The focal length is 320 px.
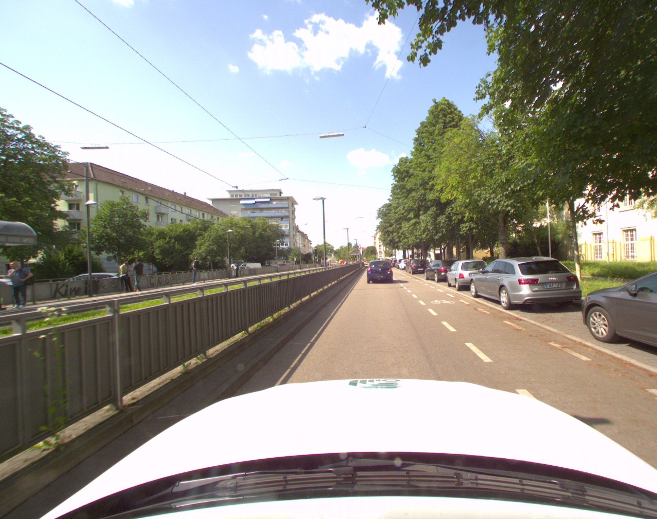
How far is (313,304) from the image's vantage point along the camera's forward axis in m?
10.4

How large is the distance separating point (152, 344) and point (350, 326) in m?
4.49

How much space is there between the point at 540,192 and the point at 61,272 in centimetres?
3583

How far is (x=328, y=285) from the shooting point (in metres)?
16.1

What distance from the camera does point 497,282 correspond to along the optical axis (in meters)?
9.02

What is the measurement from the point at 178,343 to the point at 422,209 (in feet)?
89.8

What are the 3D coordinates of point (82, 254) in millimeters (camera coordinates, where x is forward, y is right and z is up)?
(33520, -22972, 488)

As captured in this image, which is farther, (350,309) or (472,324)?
(350,309)

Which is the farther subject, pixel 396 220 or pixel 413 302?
pixel 396 220

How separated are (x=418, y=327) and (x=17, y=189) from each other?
30.0 metres

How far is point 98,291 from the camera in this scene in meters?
17.5

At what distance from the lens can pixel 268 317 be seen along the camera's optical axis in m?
7.28

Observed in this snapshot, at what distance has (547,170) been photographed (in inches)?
244

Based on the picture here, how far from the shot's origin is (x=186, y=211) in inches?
2863

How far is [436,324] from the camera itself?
7076 millimetres

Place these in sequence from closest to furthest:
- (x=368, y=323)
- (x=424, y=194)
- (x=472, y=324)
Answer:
1. (x=472, y=324)
2. (x=368, y=323)
3. (x=424, y=194)

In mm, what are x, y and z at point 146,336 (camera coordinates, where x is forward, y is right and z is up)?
(3439, -1784, -752)

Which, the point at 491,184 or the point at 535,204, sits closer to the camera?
the point at 535,204

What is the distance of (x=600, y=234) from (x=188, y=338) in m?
42.6

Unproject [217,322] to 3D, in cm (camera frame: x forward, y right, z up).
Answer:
(490, -158, -91)

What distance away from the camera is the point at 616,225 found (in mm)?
28776

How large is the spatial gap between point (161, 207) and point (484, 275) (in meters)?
64.0

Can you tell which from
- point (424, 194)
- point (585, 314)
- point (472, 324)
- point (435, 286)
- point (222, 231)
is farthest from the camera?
point (222, 231)
